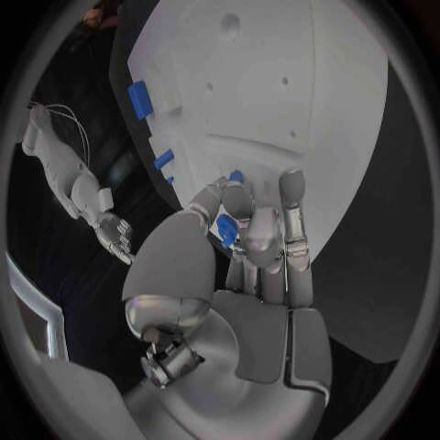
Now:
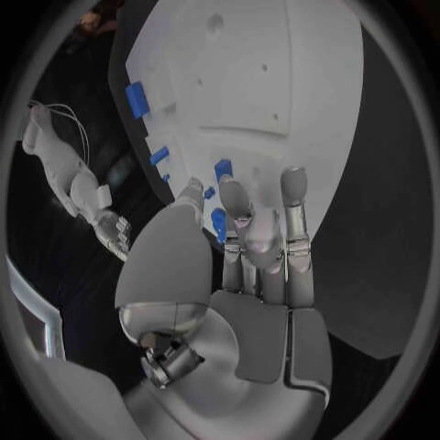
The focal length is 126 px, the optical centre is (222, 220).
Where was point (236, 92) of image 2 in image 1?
[252, 101]
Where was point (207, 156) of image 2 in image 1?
[216, 164]
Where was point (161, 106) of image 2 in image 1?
[167, 108]
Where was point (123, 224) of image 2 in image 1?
[124, 226]
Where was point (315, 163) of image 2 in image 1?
[329, 182]
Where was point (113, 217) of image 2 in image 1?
[114, 219]
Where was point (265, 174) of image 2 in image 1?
[277, 189]
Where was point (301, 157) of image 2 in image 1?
[315, 175]
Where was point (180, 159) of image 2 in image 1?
[186, 163]
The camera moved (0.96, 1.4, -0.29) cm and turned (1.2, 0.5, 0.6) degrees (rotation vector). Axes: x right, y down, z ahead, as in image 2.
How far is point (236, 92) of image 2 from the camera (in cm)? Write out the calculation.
Match in image 1: (252, 101)
Lens distortion: too large to triangulate
Depth by eye: about 8.6 cm
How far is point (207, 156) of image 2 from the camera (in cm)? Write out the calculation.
Match in image 1: (216, 164)
Lens distortion: too large to triangulate
Depth by eye: about 15.2 cm
